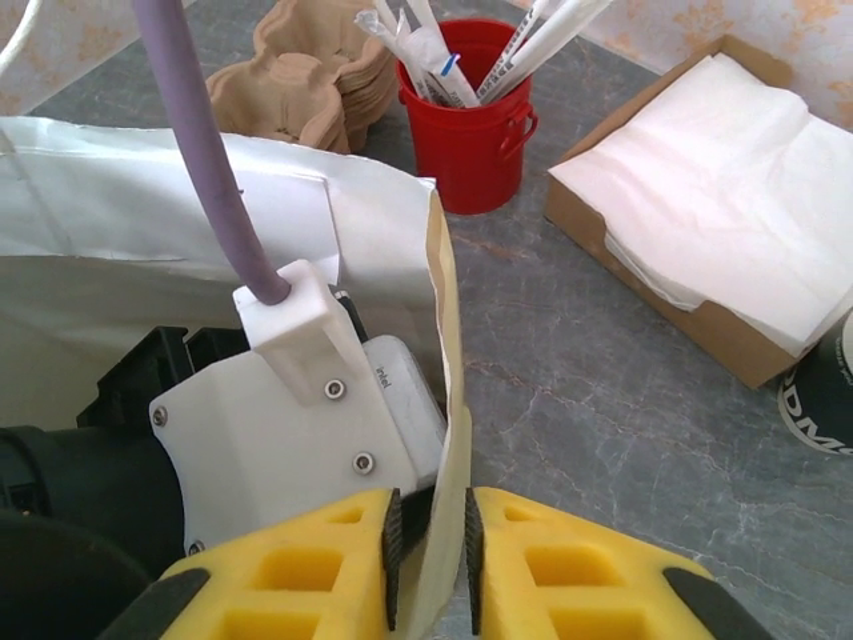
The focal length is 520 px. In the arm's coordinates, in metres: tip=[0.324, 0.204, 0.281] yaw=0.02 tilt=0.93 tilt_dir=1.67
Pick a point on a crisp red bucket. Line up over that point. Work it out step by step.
Crisp red bucket: at (469, 150)
Spot straight below the gripper: (474, 562)
Error right in the image: about 0.008 m
Error up in the image: about 0.265 m
Image right, in the arm's axes = (cos(yaw), sin(yaw)) = (cos(0.02), sin(0.02)) = (1.000, 0.020)
Image up, in the arm's axes = (-sin(yaw), cos(yaw)) = (-0.020, 1.000)
Move = error right * image right + error up * image up = 0.008 * (1.000, 0.020) + 0.265 * (-0.020, 1.000) = (0.003, 0.265) m
Goal = tip + move = (0.324, 0.204) + (0.003, 0.265) = (0.327, 0.469) m
Length of the move = sqrt(0.003^2 + 0.265^2) = 0.265 m
Lined up before moving (within 0.02 m)? 0.265 >= 0.02, so no
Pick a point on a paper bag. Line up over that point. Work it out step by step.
Paper bag: at (81, 186)
Spot straight below the gripper: (474, 562)
Error right in the image: about -0.112 m
Error up in the image: about 0.097 m
Image right, in the arm's axes = (cos(yaw), sin(yaw)) = (cos(0.02), sin(0.02)) = (1.000, 0.020)
Image up, in the arm's axes = (-sin(yaw), cos(yaw)) = (-0.020, 1.000)
Move = error right * image right + error up * image up = -0.112 * (1.000, 0.020) + 0.097 * (-0.020, 1.000) = (-0.114, 0.095) m
Goal = tip + move = (0.324, 0.204) + (-0.114, 0.095) = (0.210, 0.299) m
Length of the move = sqrt((-0.114)^2 + 0.095^2) = 0.148 m
Lined up before moving (within 0.02 m)? 0.148 >= 0.02, so no
